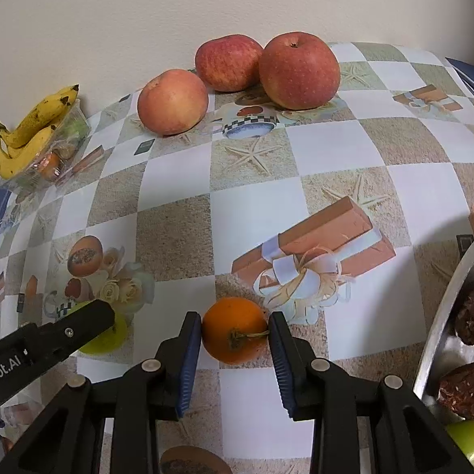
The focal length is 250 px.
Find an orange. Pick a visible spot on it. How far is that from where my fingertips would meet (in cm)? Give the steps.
Where the fingertips would meet: at (234, 323), depth ≈ 12.9 cm
Orange: at (234, 327), depth ≈ 11.1 cm
Ahead = object depth − fingertip depth = 11.1 − 12.9 = -1.8 cm
Right of the fingertips ≈ 0.0 cm
Down from the fingertips ≈ -0.4 cm
Straight-line distance = √(ahead² + right² + down²) = √((-1.8)² + 0.0² + (-0.4)²) = 1.8 cm
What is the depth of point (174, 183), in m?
0.194
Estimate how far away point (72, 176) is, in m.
0.263
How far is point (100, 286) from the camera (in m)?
0.187
